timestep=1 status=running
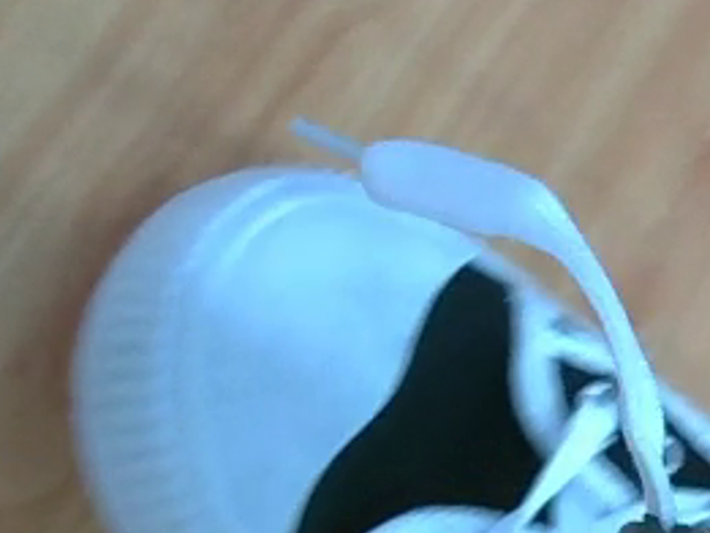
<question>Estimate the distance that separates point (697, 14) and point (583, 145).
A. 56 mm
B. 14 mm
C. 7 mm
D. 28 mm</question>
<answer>A. 56 mm</answer>
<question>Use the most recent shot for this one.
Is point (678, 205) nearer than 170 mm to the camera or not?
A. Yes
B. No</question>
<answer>B. No</answer>
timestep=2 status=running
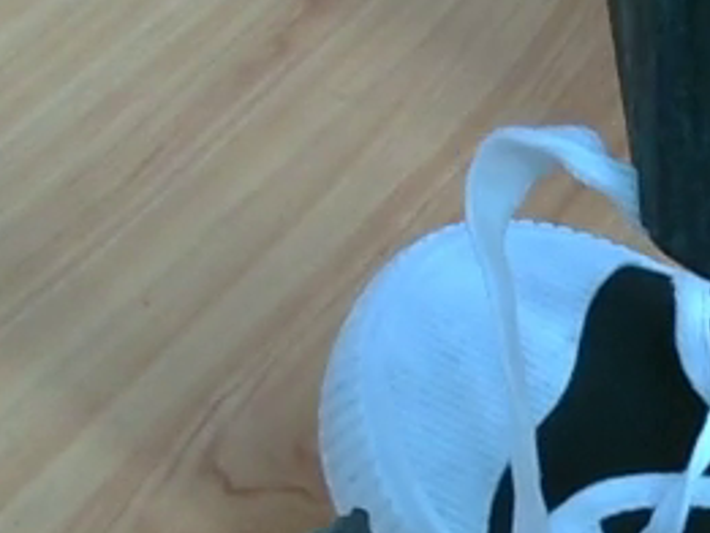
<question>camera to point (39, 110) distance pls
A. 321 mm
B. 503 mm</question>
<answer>A. 321 mm</answer>
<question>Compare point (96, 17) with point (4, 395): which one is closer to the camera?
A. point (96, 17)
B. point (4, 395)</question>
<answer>B. point (4, 395)</answer>
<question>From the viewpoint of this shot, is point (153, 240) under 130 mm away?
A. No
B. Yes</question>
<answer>A. No</answer>
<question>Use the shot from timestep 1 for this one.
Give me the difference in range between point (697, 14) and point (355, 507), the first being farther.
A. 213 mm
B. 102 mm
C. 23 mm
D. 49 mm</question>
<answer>B. 102 mm</answer>
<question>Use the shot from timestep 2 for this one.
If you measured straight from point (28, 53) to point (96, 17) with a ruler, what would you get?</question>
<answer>19 mm.</answer>
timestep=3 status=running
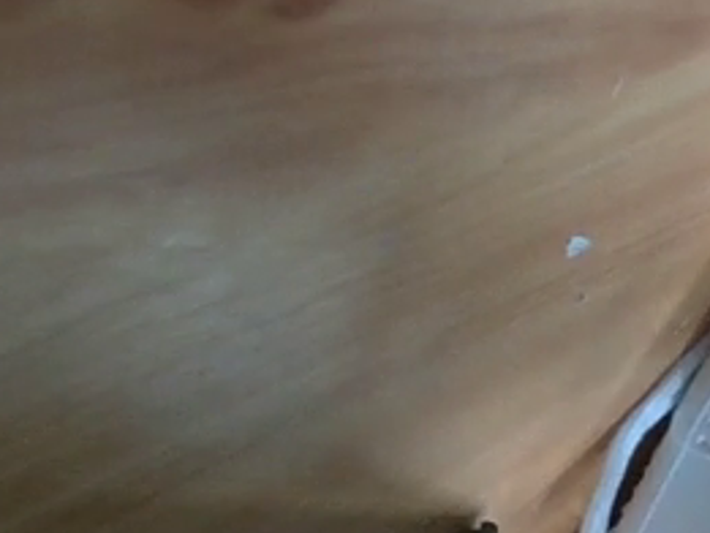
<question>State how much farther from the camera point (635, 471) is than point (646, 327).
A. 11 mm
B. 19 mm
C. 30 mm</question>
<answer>C. 30 mm</answer>
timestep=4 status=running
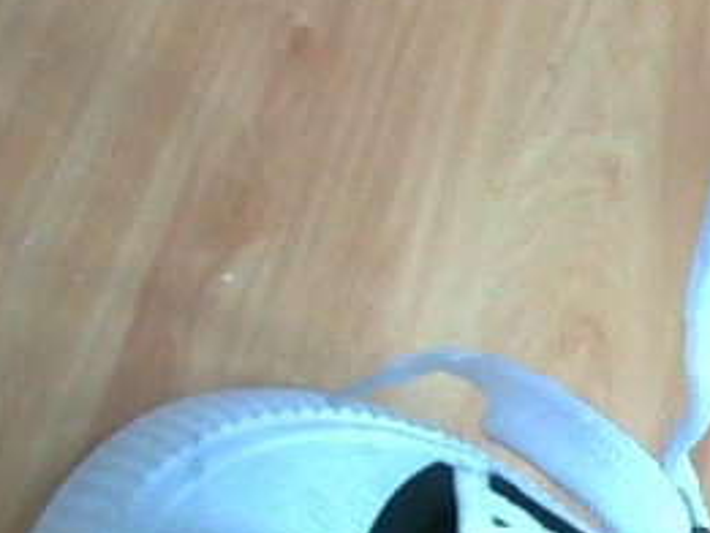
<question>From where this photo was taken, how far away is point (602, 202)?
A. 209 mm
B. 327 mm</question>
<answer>B. 327 mm</answer>
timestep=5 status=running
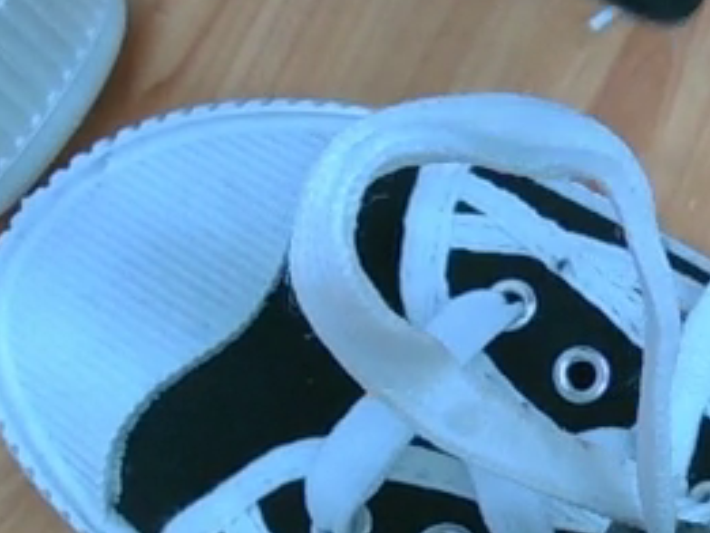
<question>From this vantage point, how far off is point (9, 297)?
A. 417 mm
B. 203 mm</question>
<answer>B. 203 mm</answer>
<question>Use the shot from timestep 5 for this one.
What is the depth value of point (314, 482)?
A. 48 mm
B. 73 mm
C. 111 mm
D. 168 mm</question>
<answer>D. 168 mm</answer>
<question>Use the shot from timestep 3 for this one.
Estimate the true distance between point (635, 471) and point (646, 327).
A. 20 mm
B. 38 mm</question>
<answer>B. 38 mm</answer>
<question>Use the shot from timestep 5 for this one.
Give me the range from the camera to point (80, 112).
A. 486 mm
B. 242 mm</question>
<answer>B. 242 mm</answer>
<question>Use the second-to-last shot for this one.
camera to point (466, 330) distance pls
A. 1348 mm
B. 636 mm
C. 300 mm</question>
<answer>C. 300 mm</answer>
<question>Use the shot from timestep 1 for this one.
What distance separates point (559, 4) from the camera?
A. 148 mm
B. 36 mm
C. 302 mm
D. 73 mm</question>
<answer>C. 302 mm</answer>
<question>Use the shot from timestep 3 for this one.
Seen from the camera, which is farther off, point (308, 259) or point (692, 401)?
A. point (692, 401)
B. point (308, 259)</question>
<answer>A. point (692, 401)</answer>
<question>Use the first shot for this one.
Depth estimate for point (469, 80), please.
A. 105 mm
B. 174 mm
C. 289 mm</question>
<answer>C. 289 mm</answer>
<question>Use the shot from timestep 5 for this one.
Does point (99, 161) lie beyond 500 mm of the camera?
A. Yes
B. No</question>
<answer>B. No</answer>
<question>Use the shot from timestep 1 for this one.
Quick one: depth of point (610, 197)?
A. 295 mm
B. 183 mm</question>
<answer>A. 295 mm</answer>
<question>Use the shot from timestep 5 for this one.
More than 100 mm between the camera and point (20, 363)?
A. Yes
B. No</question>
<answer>A. Yes</answer>
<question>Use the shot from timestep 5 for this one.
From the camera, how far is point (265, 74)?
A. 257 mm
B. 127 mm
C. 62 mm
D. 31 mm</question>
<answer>A. 257 mm</answer>
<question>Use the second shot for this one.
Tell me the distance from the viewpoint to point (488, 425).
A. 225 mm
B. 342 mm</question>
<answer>A. 225 mm</answer>
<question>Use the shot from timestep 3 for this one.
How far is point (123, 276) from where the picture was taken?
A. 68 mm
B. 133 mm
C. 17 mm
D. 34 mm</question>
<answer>A. 68 mm</answer>
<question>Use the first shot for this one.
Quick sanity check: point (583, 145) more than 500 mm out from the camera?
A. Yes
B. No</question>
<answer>B. No</answer>
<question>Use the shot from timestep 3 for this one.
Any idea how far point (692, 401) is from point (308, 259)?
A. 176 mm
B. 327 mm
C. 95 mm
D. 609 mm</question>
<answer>C. 95 mm</answer>
